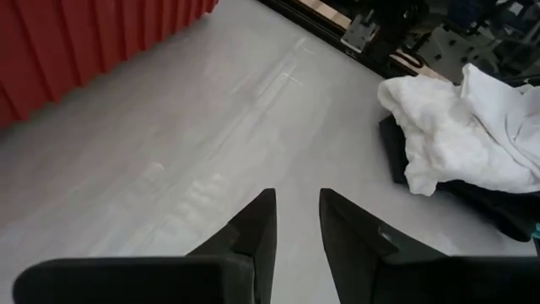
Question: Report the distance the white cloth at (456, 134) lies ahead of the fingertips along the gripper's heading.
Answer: Approximately 25.2 cm

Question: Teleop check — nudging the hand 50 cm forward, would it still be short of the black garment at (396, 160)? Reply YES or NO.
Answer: NO

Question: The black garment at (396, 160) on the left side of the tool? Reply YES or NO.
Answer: NO

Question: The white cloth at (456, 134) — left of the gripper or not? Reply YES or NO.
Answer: NO

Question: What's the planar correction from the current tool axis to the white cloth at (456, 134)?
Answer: 23.4 cm to the right, 4.2 cm down

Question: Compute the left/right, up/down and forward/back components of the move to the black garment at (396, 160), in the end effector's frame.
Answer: 17.9 cm to the right, 9.5 cm down, 29.3 cm forward

